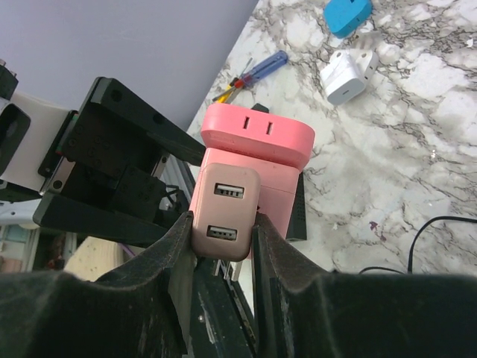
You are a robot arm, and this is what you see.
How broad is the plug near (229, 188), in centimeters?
2.6 centimeters
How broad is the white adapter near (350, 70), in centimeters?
5.2 centimeters
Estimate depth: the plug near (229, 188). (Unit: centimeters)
12.6 centimeters
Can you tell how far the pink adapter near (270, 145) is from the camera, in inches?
6.4 inches
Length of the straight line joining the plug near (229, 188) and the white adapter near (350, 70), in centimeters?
26.8 centimeters
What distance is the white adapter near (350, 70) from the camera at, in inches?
12.8 inches
